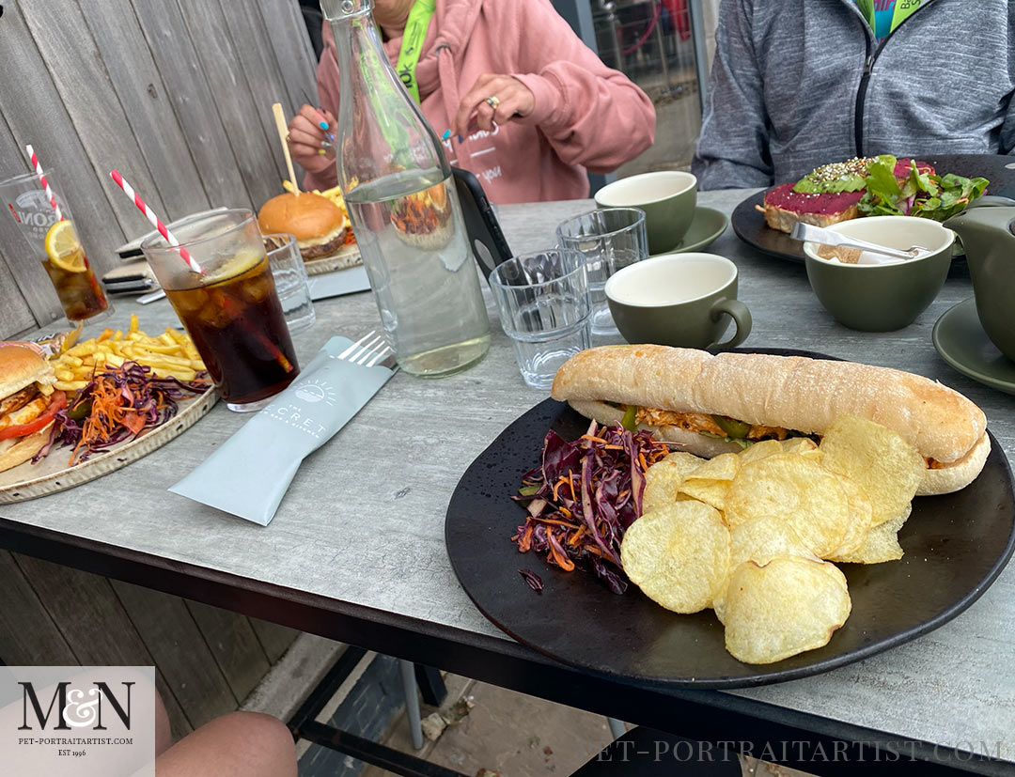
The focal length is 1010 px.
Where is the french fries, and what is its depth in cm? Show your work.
Pixel: (127, 349)
Endpoints: (52, 364), (195, 349)
Apparent size = √((195 - 52)² + (364 - 349)²) = 144 px
True size ≈ 10.7 cm
Distance = focal length · true size / apparent size = 1010 · 10.7 / 144 = 75.0 cm
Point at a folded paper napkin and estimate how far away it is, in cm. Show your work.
Pixel: (283, 436)
Endpoints: (210, 505), (379, 365)
Apparent size = √((379 - 210)² + (505 - 365)²) = 219 px
True size ≈ 13.2 cm
Distance = focal length · true size / apparent size = 1010 · 13.2 / 219 = 60.9 cm
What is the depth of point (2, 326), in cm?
101.0
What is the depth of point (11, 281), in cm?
102.1
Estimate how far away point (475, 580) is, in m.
0.466
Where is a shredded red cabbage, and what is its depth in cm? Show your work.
Pixel: (586, 498)
Endpoints: (530, 583), (621, 427)
Apparent size = √((621 - 530)² + (583 - 427)²) = 181 px
True size ≈ 8.9 cm
Distance = focal length · true size / apparent size = 1010 · 8.9 / 181 = 49.7 cm
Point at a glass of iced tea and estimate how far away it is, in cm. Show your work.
Pixel: (228, 304)
Endpoints: (192, 217), (267, 402)
Apparent size = √((267 - 192)² + (402 - 217)²) = 200 px
True size ≈ 13.5 cm
Distance = focal length · true size / apparent size = 1010 · 13.5 / 200 = 68.2 cm
